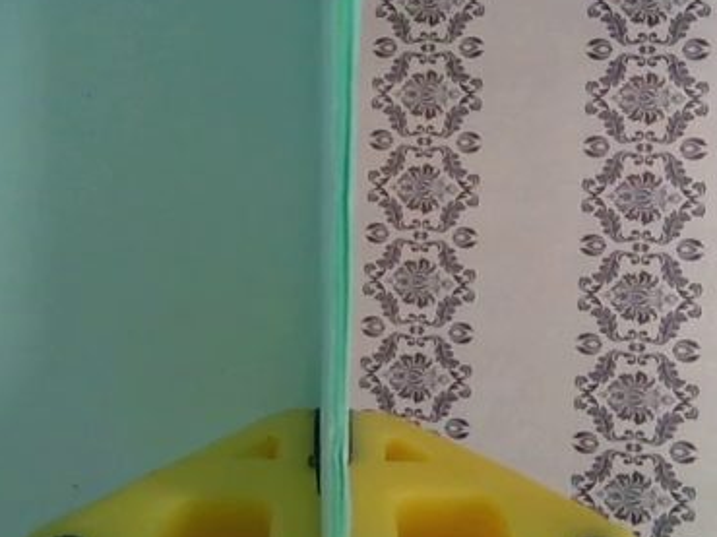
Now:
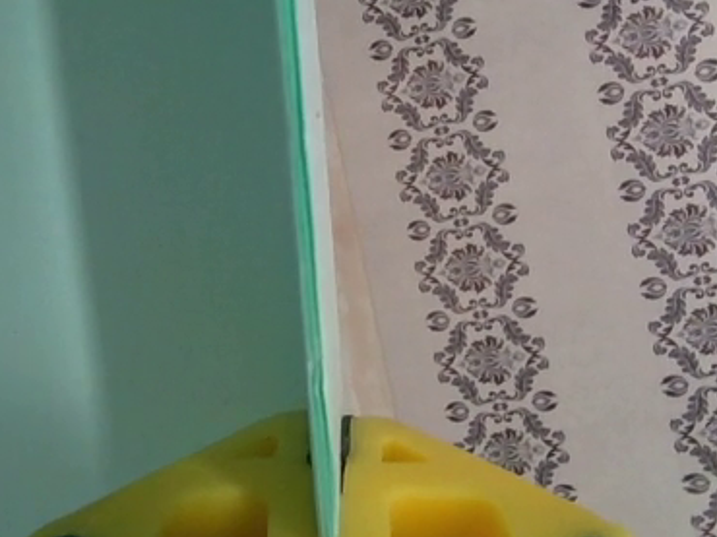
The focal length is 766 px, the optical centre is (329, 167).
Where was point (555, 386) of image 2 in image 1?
[470, 417]
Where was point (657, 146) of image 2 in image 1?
[627, 208]
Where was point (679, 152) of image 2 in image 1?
[646, 219]
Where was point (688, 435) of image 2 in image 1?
[586, 492]
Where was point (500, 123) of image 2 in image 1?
[483, 148]
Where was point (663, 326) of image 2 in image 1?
[589, 383]
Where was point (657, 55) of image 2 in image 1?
[649, 121]
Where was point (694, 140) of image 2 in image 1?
[663, 212]
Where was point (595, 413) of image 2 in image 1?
[503, 452]
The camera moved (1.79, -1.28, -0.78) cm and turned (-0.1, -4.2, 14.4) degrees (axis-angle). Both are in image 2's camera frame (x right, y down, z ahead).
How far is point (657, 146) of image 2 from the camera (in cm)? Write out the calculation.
Match in image 1: (627, 208)
Lens distortion: small
Without the rotation = (627, 208) rotated by (0.1, 4.2, -14.4) degrees = (694, 123)
Shift in x = 694 - 657 = 37 px
Pixels from centre = 694 - 329 = 365 px
Depth = (focal length × move right - pixels from centre × move ahead) / shift = (766 × 1.79 - 365 × (-0.78)) / 37 = (1371.14 - (-284.7)) / 37 = 1655.84 / 37 = 44.8 cm
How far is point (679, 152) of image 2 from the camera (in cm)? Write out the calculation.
Match in image 1: (646, 219)
Lens distortion: small
Without the rotation = (646, 219) rotated by (0.1, 4.2, -14.4) degrees = (716, 129)
Shift in x = 716 - 679 = 37 px
Pixels from centre = 716 - 329 = 387 px
Depth = (focal length × move right - pixels from centre × move ahead) / shift = (766 × 1.79 - 387 × (-0.78)) / 37 = (1371.14 - (-301.86)) / 37 = 1673 / 37 = 45.2 cm
